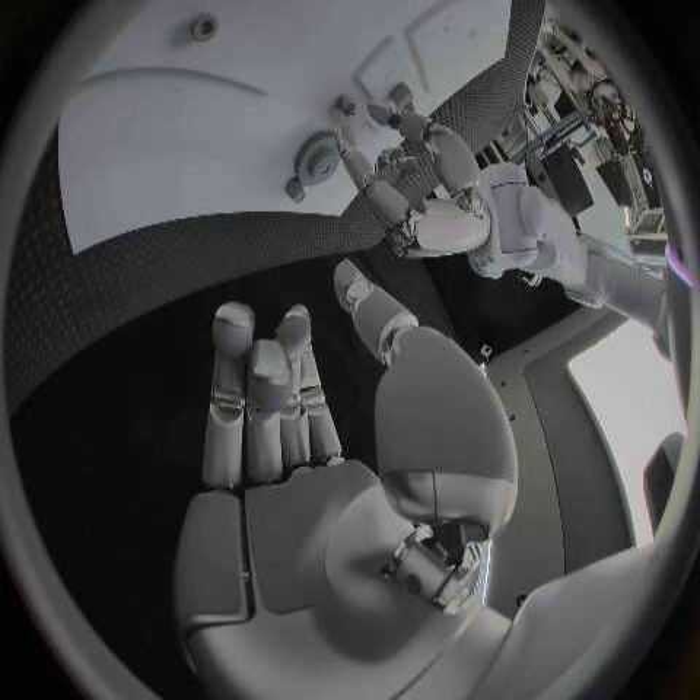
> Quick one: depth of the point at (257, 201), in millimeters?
192 mm.
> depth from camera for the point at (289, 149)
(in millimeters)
157 mm.
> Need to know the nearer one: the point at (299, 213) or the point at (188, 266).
The point at (188, 266).
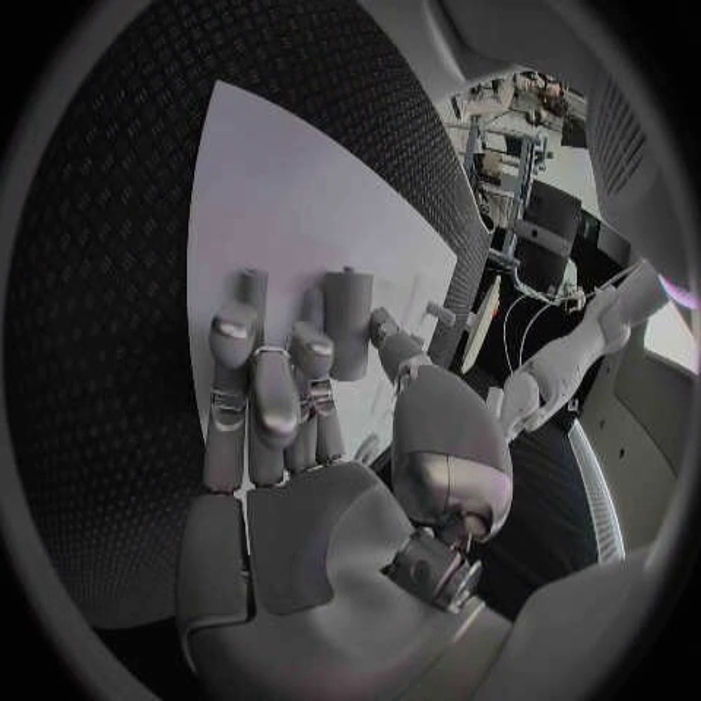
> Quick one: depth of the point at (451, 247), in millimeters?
288 mm.
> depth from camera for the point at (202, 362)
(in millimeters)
96 mm.
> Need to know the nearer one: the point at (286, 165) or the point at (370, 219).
The point at (286, 165).
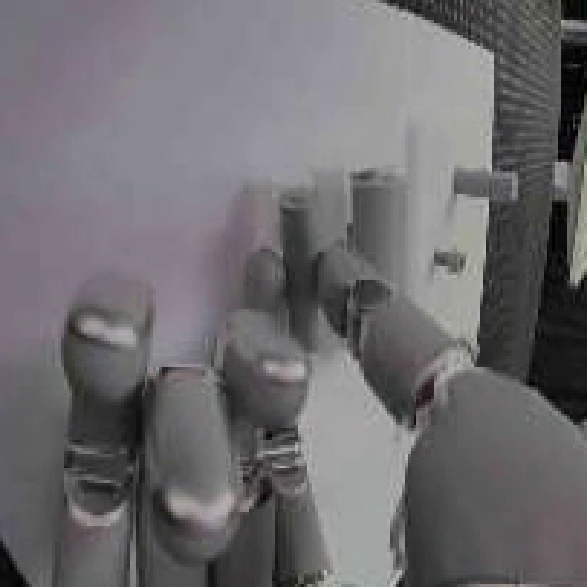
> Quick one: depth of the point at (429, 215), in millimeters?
238 mm.
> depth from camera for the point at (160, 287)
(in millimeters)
125 mm.
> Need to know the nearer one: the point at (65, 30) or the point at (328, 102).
The point at (65, 30).
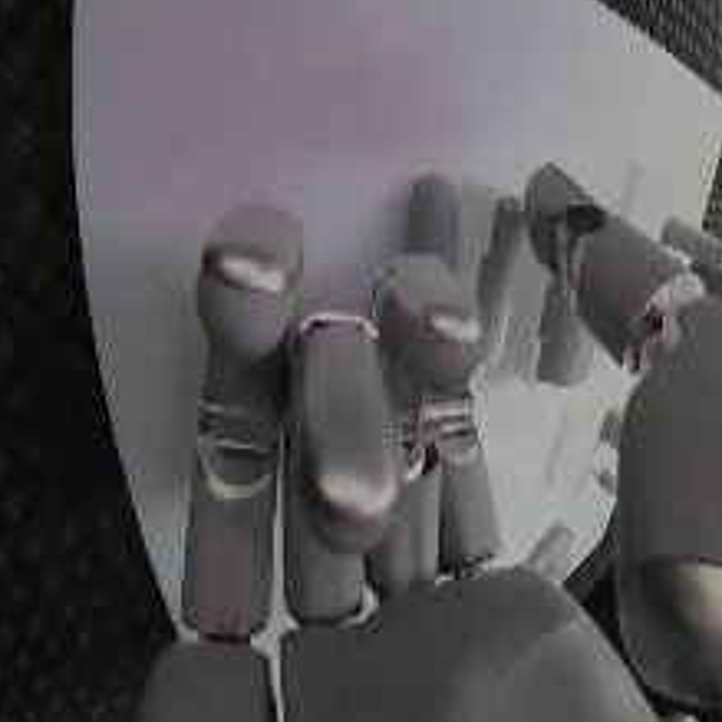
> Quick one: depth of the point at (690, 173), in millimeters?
229 mm.
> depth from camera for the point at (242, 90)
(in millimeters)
100 mm.
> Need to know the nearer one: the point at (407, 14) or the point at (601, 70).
The point at (407, 14).
